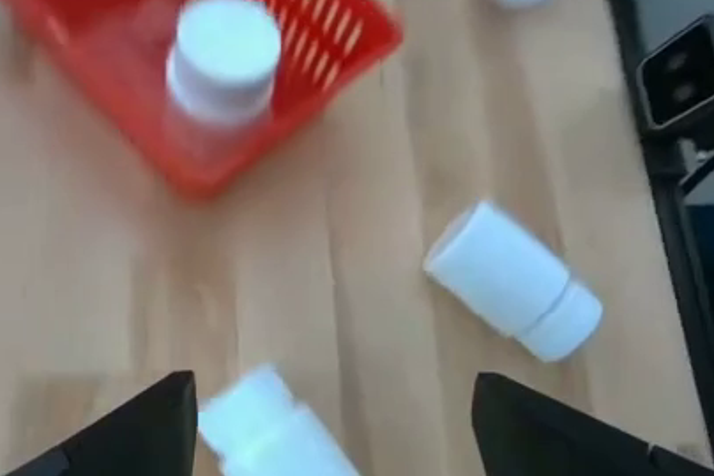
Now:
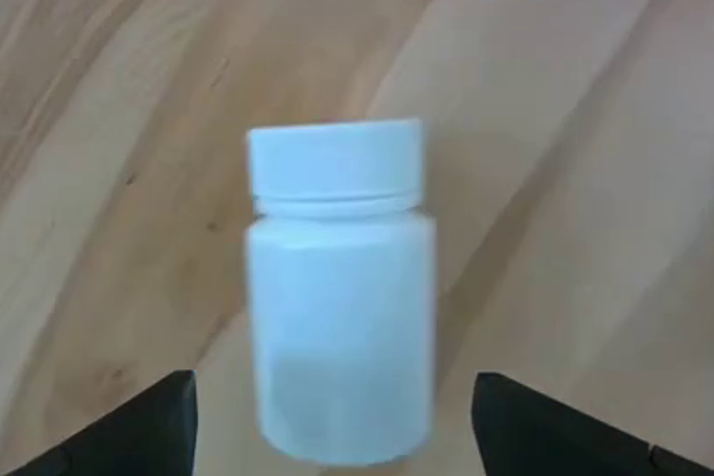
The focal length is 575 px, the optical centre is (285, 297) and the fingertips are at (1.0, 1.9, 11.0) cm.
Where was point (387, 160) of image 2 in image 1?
[265, 386]
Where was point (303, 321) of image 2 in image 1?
out of view
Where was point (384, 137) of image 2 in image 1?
[259, 380]
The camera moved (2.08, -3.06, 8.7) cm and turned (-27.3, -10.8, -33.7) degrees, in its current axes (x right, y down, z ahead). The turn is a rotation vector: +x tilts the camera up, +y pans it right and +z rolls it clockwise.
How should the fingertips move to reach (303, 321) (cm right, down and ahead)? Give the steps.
Same point in image 1: out of view, so can't triangulate
Estimated depth ~ 11.3 cm
Right of the camera = (x - centre x) * depth / focal length = (303 - 285) * 11.3 / 575 = 0.4 cm
Down from the camera = (y - centre y) * depth / focal length = (321 - 297) * 11.3 / 575 = 0.5 cm
Offset = (right, down, depth) - fingertips = (0.4, 0.5, 11.3) - (1.0, 1.9, 11.0) = (-0.6, -1.4, 0.3) cm
Would the fingertips close on that exact spot? maybe
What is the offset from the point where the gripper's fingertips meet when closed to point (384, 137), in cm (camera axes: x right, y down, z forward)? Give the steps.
Same point in image 1: (259, 380)
Lens distortion: small, but the point shifts too little to triangulate reliably
Estimated depth ~ 10.6 cm
Right of the camera = (x - centre x) * depth / focal length = (384 - 285) * 10.6 / 575 = 1.8 cm
Down from the camera = (y - centre y) * depth / focal length = (137 - 297) * 10.6 / 575 = -2.9 cm
Offset = (right, down, depth) - fingertips = (1.8, -2.9, 10.6) - (1.0, 1.9, 11.0) = (0.8, -4.8, -0.4) cm
Would the fingertips close on that exact spot? no
